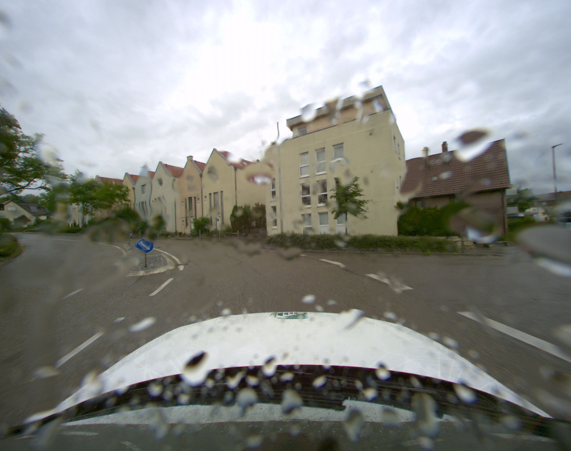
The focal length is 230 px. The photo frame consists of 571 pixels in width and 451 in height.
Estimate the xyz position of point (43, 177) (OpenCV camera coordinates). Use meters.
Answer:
(-25.74, -5.02, 24.37)

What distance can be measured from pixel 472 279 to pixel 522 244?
1780 centimetres

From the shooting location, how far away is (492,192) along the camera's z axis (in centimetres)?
2259

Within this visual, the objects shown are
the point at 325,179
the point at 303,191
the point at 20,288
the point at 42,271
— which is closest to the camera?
the point at 20,288

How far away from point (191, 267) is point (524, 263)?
12861mm

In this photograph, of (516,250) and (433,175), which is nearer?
(516,250)

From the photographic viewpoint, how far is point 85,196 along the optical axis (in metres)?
32.9

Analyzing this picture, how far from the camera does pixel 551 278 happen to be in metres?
6.06

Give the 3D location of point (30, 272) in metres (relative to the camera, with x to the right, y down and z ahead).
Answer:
(-10.62, 1.93, 9.54)

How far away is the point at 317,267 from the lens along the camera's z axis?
786cm

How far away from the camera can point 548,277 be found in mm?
6095

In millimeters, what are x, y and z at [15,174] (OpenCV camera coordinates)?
(-24823, -4640, 21100)

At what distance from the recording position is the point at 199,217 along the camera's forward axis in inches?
1087

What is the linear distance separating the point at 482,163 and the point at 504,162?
1685mm

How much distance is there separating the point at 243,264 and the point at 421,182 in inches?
1061

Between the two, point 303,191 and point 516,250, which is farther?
point 303,191

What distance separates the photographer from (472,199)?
23.6m

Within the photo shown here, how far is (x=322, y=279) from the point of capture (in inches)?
244

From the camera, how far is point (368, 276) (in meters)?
6.28

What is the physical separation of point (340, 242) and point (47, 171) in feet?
108

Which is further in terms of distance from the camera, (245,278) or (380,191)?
(380,191)

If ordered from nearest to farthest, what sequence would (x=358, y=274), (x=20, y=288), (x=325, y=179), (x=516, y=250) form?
(x=358, y=274), (x=20, y=288), (x=516, y=250), (x=325, y=179)

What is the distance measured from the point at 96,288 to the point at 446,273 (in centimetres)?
977
